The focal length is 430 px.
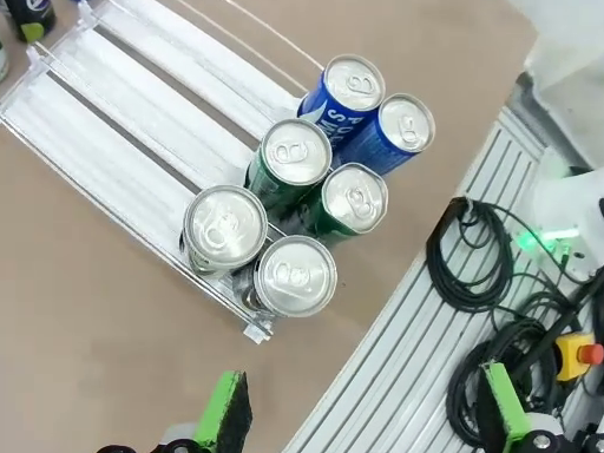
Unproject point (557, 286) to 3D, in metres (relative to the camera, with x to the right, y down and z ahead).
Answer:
(0.470, 0.105, 0.685)

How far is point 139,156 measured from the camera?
398 millimetres

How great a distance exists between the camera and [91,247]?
377mm

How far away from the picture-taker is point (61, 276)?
0.365 metres

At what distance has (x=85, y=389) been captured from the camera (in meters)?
0.352

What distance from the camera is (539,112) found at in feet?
5.866

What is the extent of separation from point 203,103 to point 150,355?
0.852 ft

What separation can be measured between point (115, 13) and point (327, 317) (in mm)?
416

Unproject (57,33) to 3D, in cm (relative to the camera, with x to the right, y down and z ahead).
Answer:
(-27.8, -22.4, 39.9)

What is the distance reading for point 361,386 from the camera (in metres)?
0.575

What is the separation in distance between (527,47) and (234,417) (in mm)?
725

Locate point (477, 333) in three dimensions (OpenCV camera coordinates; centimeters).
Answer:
(28.6, 17.1, 64.2)

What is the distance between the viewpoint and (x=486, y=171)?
0.706 m

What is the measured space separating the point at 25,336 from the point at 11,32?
34.8 centimetres

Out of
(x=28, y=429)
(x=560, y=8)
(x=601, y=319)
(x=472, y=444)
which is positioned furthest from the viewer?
(x=560, y=8)

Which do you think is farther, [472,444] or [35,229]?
[472,444]

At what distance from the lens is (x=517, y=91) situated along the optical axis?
71.04 inches

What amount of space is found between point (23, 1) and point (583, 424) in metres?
1.119

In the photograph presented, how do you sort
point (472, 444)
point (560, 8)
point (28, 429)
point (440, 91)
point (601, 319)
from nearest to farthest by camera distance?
point (28, 429)
point (440, 91)
point (472, 444)
point (601, 319)
point (560, 8)

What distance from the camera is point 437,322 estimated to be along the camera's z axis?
0.626m

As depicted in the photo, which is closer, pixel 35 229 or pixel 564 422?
pixel 35 229

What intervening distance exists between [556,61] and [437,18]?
1.415 metres

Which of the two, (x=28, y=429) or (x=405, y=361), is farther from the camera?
(x=405, y=361)
